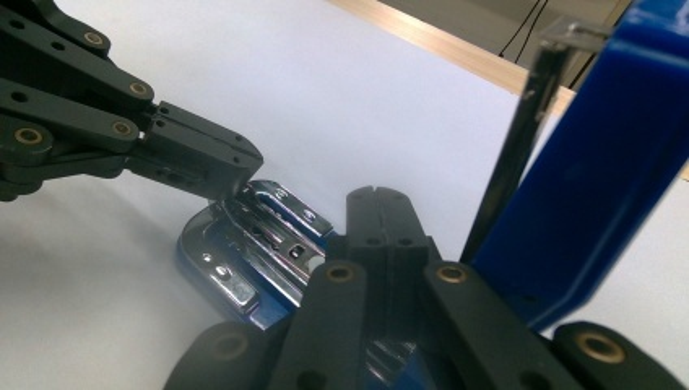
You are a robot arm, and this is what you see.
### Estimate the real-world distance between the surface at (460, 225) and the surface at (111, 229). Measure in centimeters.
The distance from the surface at (460, 225) to the surface at (111, 229) is 17.1 cm.

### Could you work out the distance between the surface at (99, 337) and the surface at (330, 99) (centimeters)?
Going straight from the surface at (99, 337) to the surface at (330, 99) covers 18.4 cm.

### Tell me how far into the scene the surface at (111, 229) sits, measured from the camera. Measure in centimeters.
The distance between the lens and the surface at (111, 229) is 15.9 cm.

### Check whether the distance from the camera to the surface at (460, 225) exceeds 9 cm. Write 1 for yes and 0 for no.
1

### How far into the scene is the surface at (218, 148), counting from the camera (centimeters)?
As far as I can tell, the surface at (218, 148) is 12.8 cm from the camera.

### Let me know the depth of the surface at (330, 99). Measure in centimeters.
The camera sees the surface at (330, 99) at a depth of 24.5 cm.

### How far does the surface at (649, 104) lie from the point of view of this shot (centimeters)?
From the viewpoint of this photo, the surface at (649, 104) is 5.8 cm away.

